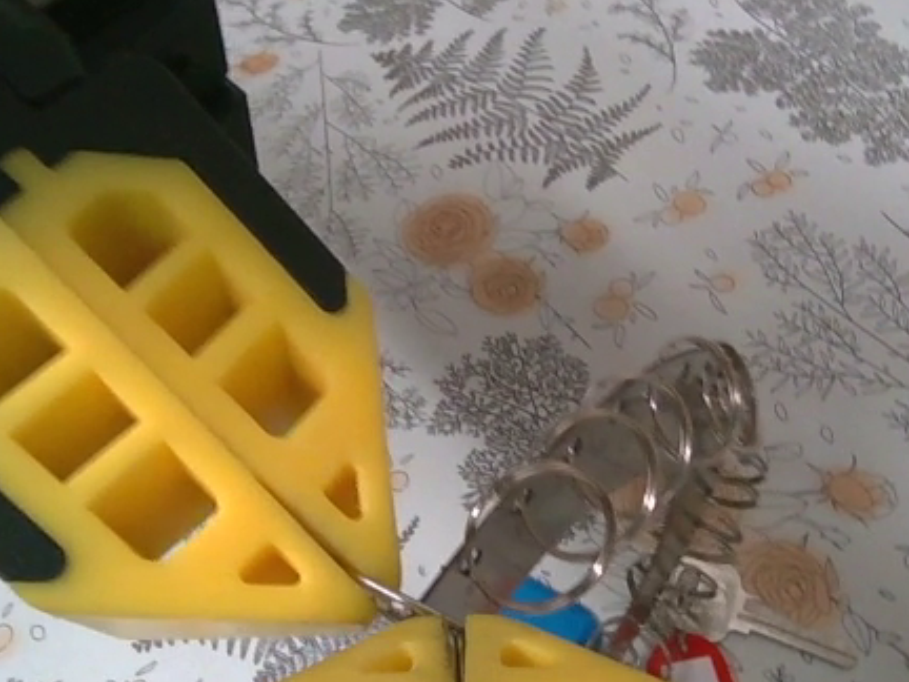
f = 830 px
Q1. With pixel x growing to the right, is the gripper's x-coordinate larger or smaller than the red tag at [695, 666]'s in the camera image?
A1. Smaller

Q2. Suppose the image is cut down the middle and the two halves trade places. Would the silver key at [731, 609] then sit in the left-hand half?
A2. Yes

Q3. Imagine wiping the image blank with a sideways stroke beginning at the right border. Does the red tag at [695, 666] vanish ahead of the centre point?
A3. Yes

